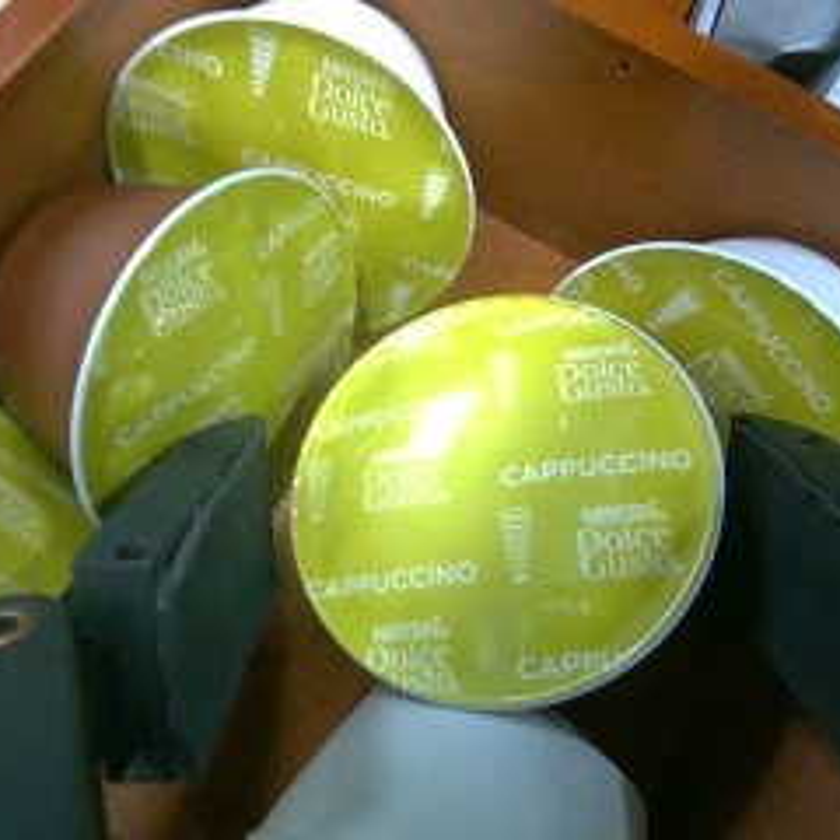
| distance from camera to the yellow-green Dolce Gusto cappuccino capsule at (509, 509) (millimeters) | 78 |
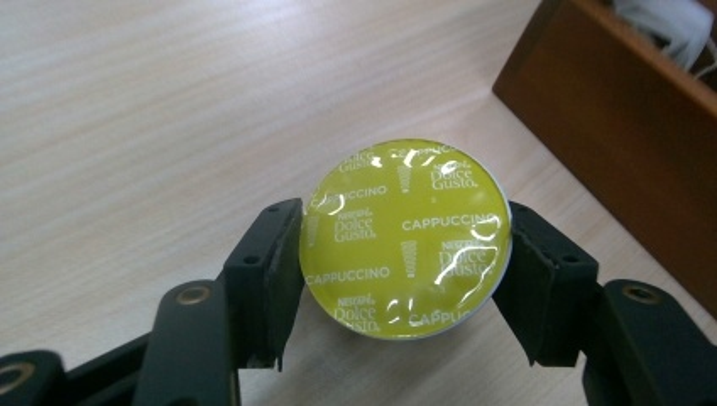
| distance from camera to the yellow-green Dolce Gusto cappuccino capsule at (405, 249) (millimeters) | 78 |
